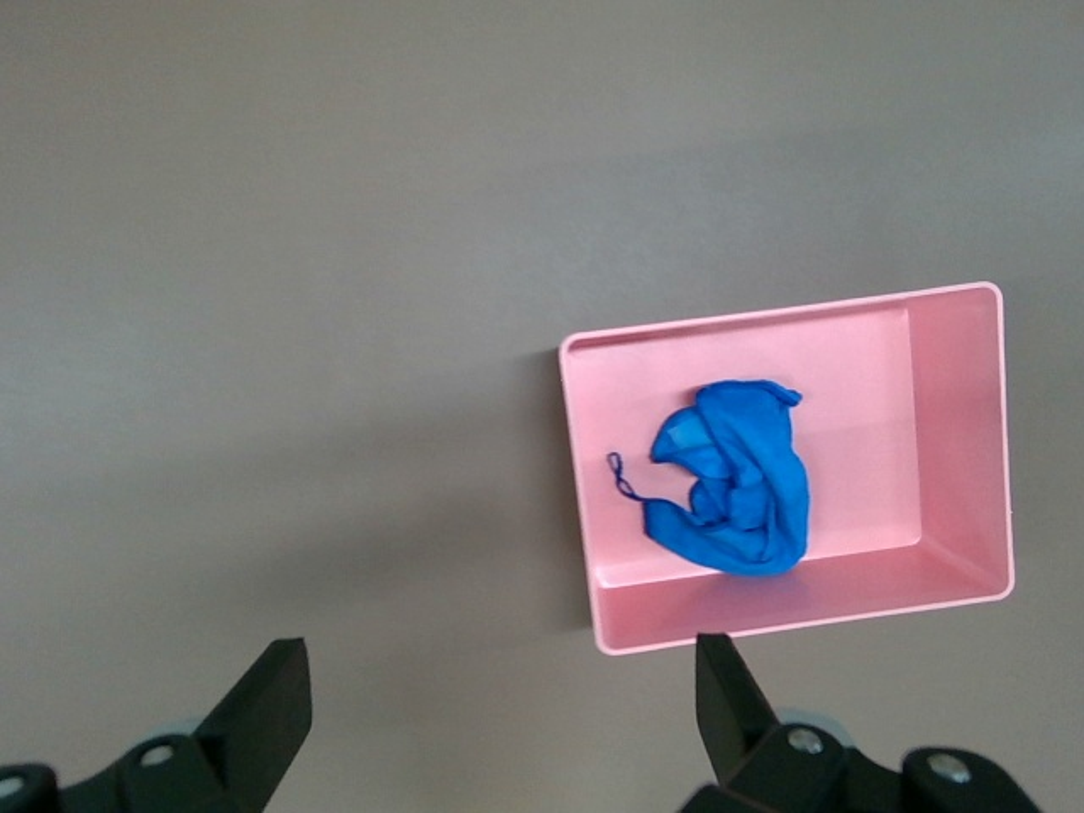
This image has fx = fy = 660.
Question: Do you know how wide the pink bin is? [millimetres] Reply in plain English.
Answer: Around 334 mm across.

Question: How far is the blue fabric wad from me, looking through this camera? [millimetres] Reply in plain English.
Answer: I'd say 565 mm.

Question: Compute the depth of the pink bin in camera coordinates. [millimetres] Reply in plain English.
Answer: Its depth is about 581 mm.

